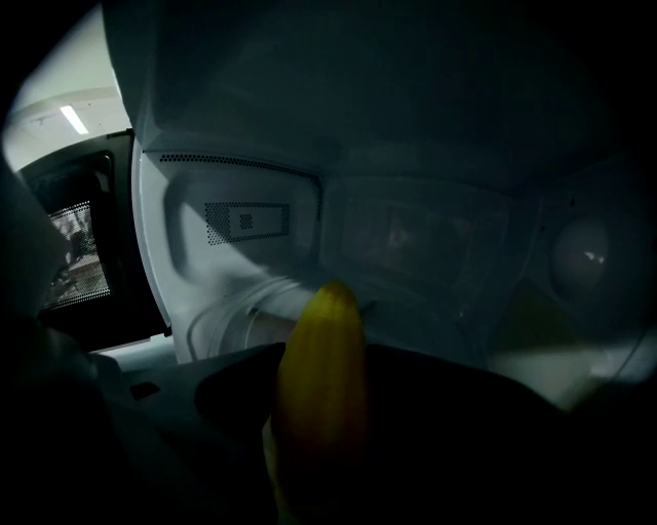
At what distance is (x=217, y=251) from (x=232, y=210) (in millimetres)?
58

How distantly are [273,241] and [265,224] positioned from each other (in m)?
0.034

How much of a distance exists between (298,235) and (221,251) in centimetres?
13.9

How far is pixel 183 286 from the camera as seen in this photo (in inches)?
5.69

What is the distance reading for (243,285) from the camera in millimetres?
212

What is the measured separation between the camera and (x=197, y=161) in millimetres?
120

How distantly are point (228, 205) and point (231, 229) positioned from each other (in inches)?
1.26

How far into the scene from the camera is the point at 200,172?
0.419ft

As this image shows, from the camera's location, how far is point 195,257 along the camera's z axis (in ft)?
0.512

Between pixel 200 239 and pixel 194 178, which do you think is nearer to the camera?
pixel 194 178

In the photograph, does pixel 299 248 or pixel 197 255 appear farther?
pixel 299 248

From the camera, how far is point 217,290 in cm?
18.3

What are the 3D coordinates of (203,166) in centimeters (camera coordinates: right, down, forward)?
(-13.8, -11.2, 12.8)

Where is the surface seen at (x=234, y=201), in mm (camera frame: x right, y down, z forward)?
(-123, -86, 177)

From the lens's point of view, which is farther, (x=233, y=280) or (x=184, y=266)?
(x=233, y=280)

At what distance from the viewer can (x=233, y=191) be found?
170 mm

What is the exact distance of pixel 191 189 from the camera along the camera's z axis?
0.127 metres
